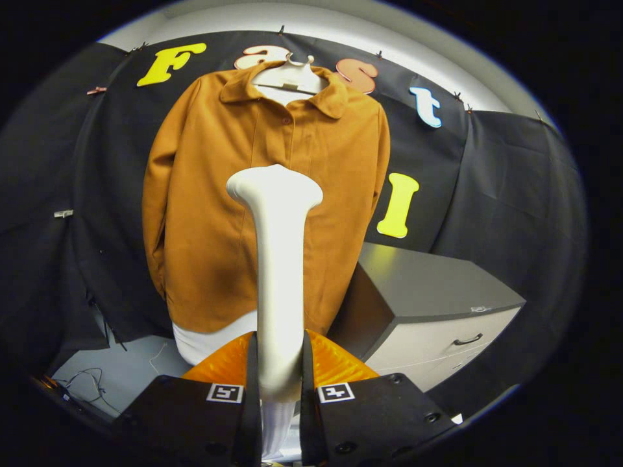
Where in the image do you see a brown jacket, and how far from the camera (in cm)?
(221,196), 32.4 cm

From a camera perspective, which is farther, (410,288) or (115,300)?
(115,300)

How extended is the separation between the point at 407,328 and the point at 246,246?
296 mm

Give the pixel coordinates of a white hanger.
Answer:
(287, 78)

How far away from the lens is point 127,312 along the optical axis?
0.78 metres

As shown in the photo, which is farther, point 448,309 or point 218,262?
point 218,262

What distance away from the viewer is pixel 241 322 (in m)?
0.36

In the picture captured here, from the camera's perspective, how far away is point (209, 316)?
1.136ft

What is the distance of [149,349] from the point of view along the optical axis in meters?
0.86

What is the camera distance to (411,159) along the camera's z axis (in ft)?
2.74

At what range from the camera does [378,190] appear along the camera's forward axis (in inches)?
14.86

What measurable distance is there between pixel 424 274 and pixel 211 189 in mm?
444

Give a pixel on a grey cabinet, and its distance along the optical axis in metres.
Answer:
(433,305), 0.267 metres

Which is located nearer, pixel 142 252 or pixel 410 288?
pixel 410 288

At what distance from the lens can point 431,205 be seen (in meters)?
0.94

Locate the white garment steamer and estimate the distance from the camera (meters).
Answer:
(278, 259), 0.128 meters

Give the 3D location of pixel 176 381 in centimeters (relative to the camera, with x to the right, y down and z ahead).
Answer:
(-5.3, 7.1, 5.2)

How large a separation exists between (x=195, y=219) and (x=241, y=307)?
0.661 feet

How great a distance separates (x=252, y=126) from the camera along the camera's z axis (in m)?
0.31

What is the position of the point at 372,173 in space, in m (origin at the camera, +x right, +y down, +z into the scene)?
(0.115, -0.125, 0.365)

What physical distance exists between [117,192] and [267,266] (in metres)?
0.88
